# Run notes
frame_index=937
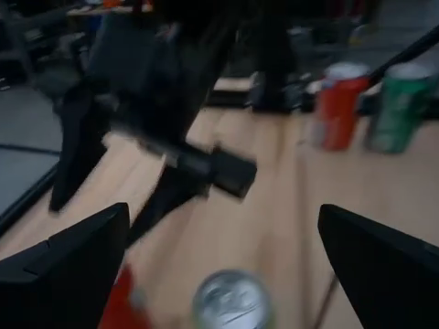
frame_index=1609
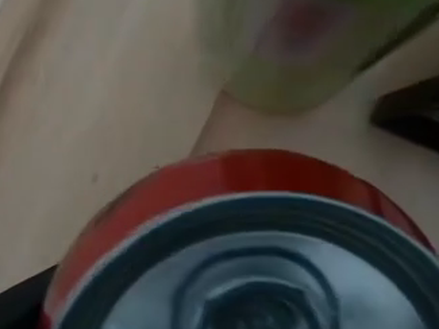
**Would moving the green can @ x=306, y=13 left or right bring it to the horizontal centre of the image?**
Left.

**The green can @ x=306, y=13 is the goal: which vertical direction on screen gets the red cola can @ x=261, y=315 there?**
Up.

